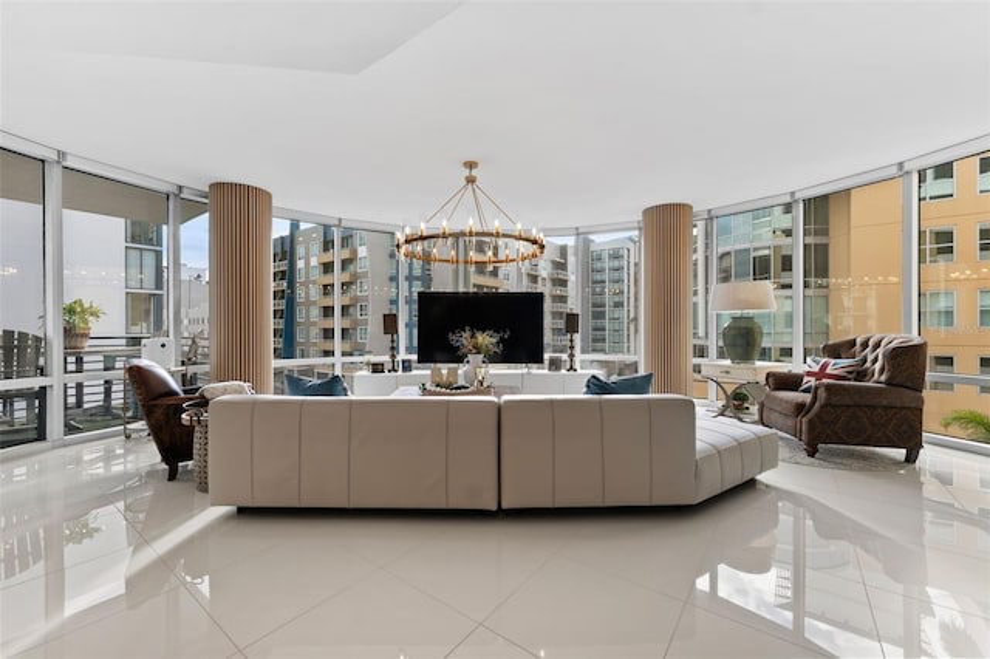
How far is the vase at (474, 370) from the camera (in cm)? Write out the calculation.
Opposite edges: (476, 353), (473, 387)
Actual span ≈ 35.3 cm
Span in the image = √((476 - 473)² + (387 - 353)²) = 34 px
Focal length ≈ 460 px
Depth = focal length · actual span / span in the image = 460 · 35.3 / 34 = 477.6 cm
